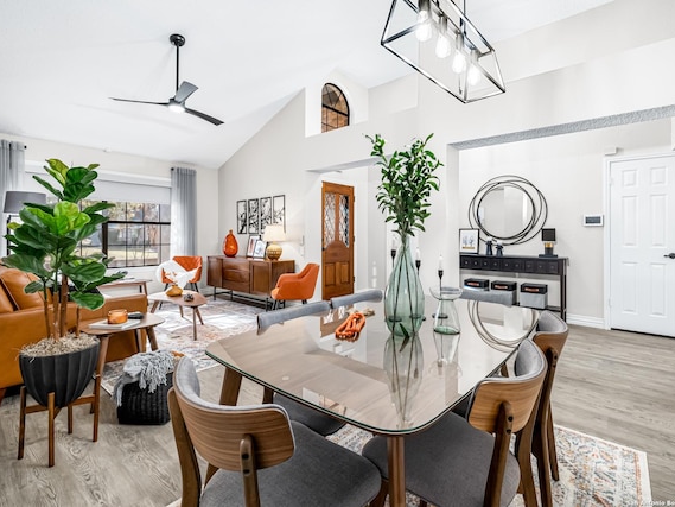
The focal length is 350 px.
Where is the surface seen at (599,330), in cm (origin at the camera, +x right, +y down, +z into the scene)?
(312, 92, 411)

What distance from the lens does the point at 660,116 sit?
273cm

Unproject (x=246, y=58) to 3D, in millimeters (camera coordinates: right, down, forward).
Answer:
(-1132, -2425, 4458)

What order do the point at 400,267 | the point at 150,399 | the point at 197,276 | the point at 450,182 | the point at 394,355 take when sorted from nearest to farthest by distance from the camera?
the point at 394,355
the point at 400,267
the point at 150,399
the point at 450,182
the point at 197,276

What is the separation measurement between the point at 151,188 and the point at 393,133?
4.42m

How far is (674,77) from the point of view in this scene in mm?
2506

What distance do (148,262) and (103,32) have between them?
373cm

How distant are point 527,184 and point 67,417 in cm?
524

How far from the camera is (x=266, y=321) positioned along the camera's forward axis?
1.77 meters

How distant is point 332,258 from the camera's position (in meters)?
6.12

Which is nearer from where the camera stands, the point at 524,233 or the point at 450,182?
the point at 450,182

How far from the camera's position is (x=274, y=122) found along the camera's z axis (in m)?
5.96

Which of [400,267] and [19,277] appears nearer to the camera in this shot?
[400,267]

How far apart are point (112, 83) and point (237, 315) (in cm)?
330

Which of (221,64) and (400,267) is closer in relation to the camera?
(400,267)

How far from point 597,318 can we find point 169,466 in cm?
469

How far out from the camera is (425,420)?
0.84m

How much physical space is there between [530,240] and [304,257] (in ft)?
10.7

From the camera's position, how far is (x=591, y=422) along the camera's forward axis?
213cm

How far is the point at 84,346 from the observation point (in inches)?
73.2

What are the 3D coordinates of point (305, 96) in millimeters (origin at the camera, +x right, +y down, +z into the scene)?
(-482, -2395, 5441)

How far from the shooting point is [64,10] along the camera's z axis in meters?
3.35

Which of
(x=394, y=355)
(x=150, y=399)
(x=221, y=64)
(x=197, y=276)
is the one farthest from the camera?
(x=197, y=276)
